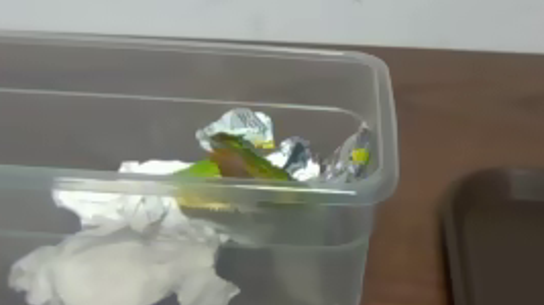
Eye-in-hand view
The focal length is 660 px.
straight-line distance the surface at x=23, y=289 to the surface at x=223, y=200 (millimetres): 114
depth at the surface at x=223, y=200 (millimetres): 257
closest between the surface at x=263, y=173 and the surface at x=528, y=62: surface at x=263, y=173
